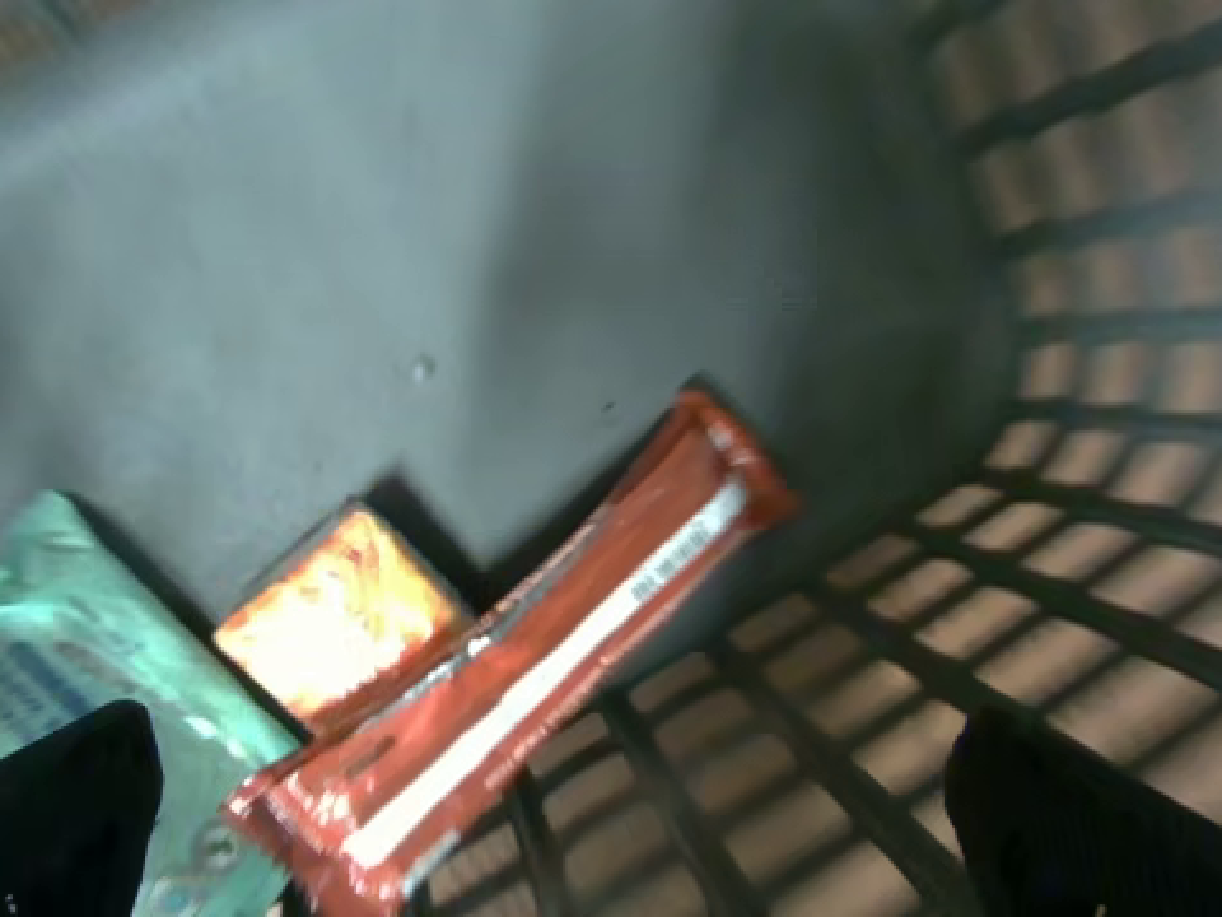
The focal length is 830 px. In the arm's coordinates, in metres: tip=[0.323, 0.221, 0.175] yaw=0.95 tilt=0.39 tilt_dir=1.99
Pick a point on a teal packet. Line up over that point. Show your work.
Teal packet: at (47, 640)
Spot straight below the gripper: (438, 509)
Gap right in the image ≈ -0.103 m
Gap up in the image ≈ -0.029 m
Image right, in the arm's axes = (cos(yaw), sin(yaw)) = (cos(0.95), sin(0.95)) = (0.582, 0.813)
Image up, in the arm's axes = (-sin(yaw), cos(yaw)) = (-0.813, 0.582)
Move = gap right · image right + gap up · image up = -0.103 · (0.582, 0.813) + (-0.029) · (-0.813, 0.582) = (-0.036, -0.101) m
Goal = tip + move = (0.323, 0.221) + (-0.036, -0.101) = (0.287, 0.120) m
Distance to move = √((-0.036)² + (-0.101)²) = 0.107 m
Lined up already (within 0.02 m)? 0.107 ≥ 0.02, so no
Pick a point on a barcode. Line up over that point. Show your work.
Barcode: at (698, 533)
Spot straight below the gripper: (438, 509)
Gap right in the image ≈ 0.072 m
Gap up in the image ≈ -0.004 m
Image right, in the arm's axes = (cos(yaw), sin(yaw)) = (cos(0.95), sin(0.95)) = (0.582, 0.813)
Image up, in the arm's axes = (-sin(yaw), cos(yaw)) = (-0.813, 0.582)
Move = gap right · image right + gap up · image up = 0.072 · (0.582, 0.813) + (-0.004) · (-0.813, 0.582) = (0.045, 0.056) m
Goal = tip + move = (0.323, 0.221) + (0.045, 0.056) = (0.368, 0.277) m
Distance to move = √(0.045² + 0.056²) = 0.072 m
Lined up already (within 0.02 m)? 0.072 ≥ 0.02, so no
